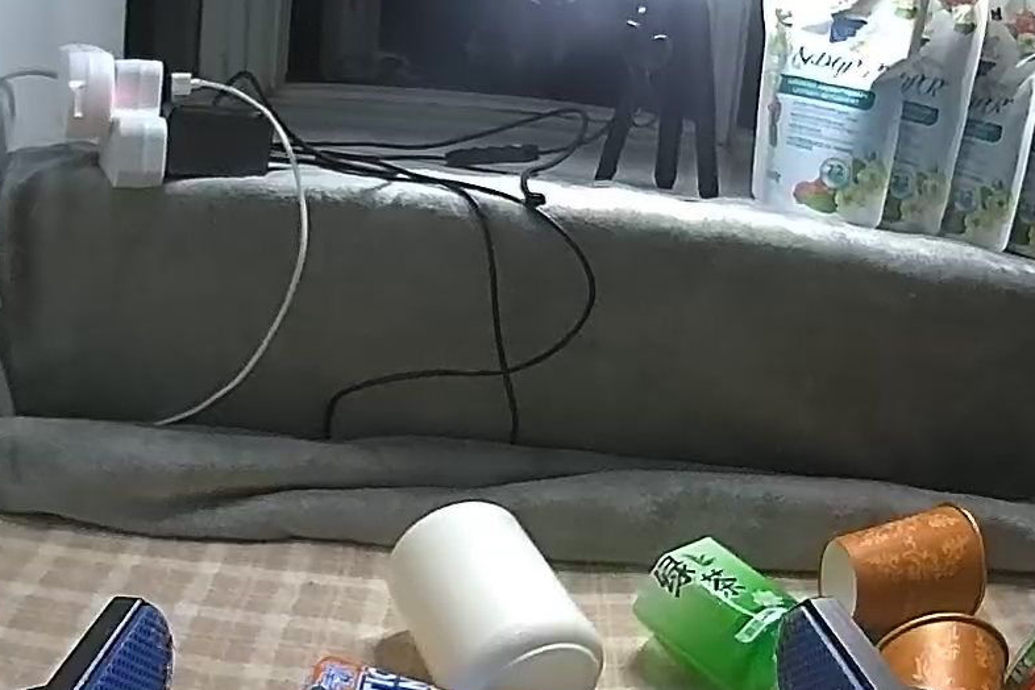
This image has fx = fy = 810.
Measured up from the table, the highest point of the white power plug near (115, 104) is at 0.27 meters.
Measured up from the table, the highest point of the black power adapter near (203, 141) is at 0.23 meters.
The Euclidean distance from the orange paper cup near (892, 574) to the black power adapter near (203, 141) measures 0.46 meters.
